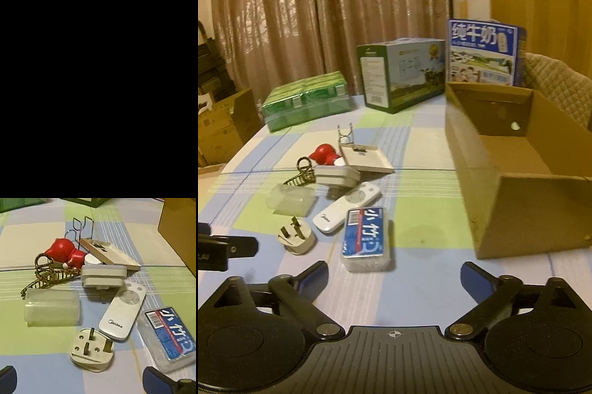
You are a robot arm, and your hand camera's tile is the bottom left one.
Set the gripper width for the plug at 92,353: how wide is it in mm? Just the number. Answer: 52
camera to the plug at 92,353 distance pls
(in mm) Just the number. Answer: 250
